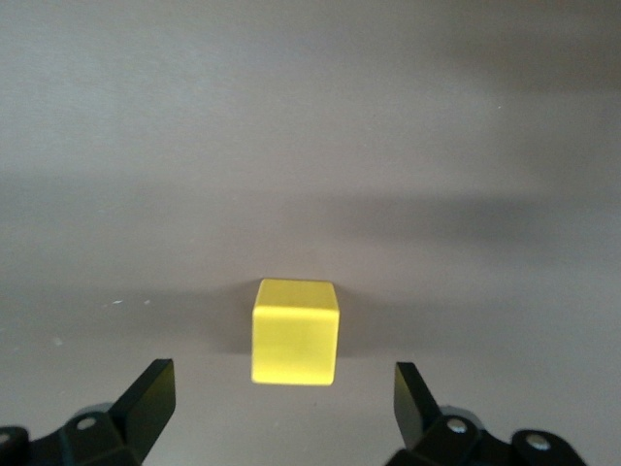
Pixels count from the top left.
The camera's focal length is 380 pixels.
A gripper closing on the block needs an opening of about 5.2 centimetres.
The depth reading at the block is 22.4 centimetres.
